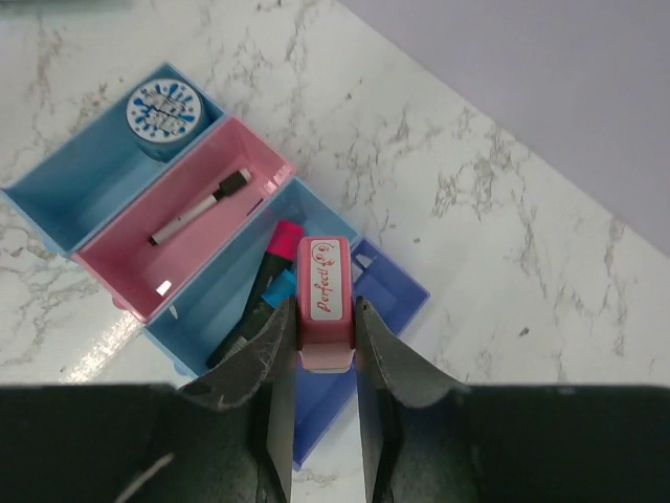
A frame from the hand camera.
For my depth test, please say which of the point at (x=605, y=67) and the point at (x=558, y=247) is the farther object.
(A) the point at (x=605, y=67)
(B) the point at (x=558, y=247)
-> B
Which has the larger distance to the camera, the point at (x=57, y=393) or the point at (x=344, y=93)?
(A) the point at (x=344, y=93)
(B) the point at (x=57, y=393)
-> A
Depth of the point at (x=204, y=60) from the viewer?
(A) 55.7 inches
(B) 30.5 inches
(C) 16.7 inches
-> C
Of the point at (x=255, y=455) and the point at (x=265, y=190), which lies nearer to the camera?
(A) the point at (x=265, y=190)
(B) the point at (x=255, y=455)
-> B
What distance separates the point at (x=204, y=60) from the point at (x=558, y=247)?
(A) 26.8 inches
(B) 16.7 inches
-> B
How long would a straight line from the point at (x=605, y=67) to the point at (x=57, y=393) be?
(A) 10.2 inches
(B) 16.7 inches
(C) 6.3 inches
-> B
